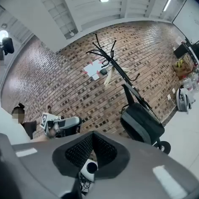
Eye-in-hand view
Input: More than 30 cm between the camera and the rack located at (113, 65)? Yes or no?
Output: yes
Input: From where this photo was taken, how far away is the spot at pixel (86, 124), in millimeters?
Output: 944 mm
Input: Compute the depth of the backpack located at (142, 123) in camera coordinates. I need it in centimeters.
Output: 48.7 cm
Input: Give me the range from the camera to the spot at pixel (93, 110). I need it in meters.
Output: 0.949 m
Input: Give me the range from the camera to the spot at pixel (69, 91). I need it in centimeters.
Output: 98.7 cm
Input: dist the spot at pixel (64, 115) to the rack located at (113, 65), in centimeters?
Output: 103.3 cm
